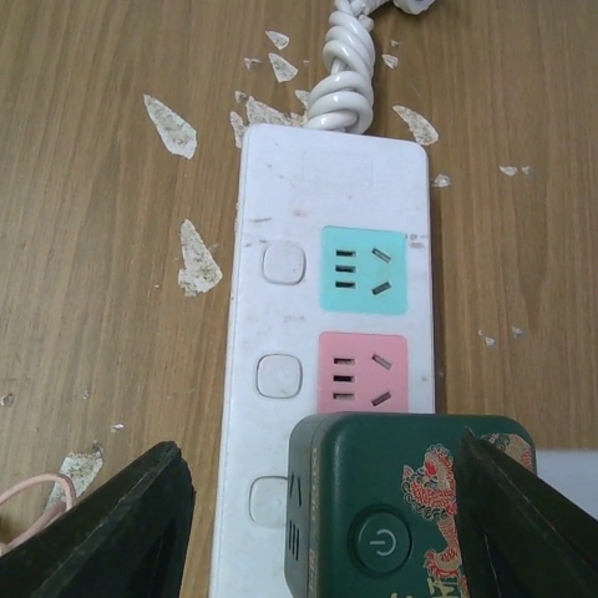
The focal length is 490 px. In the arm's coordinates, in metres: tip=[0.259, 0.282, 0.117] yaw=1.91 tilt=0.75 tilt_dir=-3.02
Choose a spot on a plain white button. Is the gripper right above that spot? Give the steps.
Plain white button: at (278, 373)
Where the gripper would land: (300, 460)
Offset right in the picture ~ -0.001 m
Offset up in the picture ~ 0.027 m
Picture right, in the arm's axes = (cos(yaw), sin(yaw)) = (cos(1.91), sin(1.91)) = (-0.333, 0.943)
Picture up, in the arm's axes = (-sin(yaw), cos(yaw)) = (-0.943, -0.333)
Move = offset right * picture right + offset up * picture up = -0.001 * (-0.333, 0.943) + 0.027 * (-0.943, -0.333) = (-0.025, -0.010) m
Target = tip + move = (0.259, 0.282) + (-0.025, -0.010) = (0.234, 0.272) m
Length of the move = sqrt((-0.025)**2 + (-0.010)**2) = 0.027 m
Lined up (within 0.02 m)? 0.027 >= 0.02, so no
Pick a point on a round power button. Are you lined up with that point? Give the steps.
Round power button: at (381, 536)
Where the gripper would land: (300, 460)
Offset right in the picture ~ 0.016 m
Offset up in the picture ~ -0.016 m
Picture right, in the arm's axes = (cos(yaw), sin(yaw)) = (cos(1.91), sin(1.91)) = (-0.333, 0.943)
Picture up, in the arm's axes = (-sin(yaw), cos(yaw)) = (-0.943, -0.333)
Move = offset right * picture right + offset up * picture up = 0.016 * (-0.333, 0.943) + (-0.016) * (-0.943, -0.333) = (0.010, 0.020) m
Target = tip + move = (0.259, 0.282) + (0.010, 0.020) = (0.269, 0.302) m
Length of the move = sqrt(0.010**2 + 0.020**2) = 0.022 m
Lined up (within 0.02 m)? 0.022 >= 0.02, so no
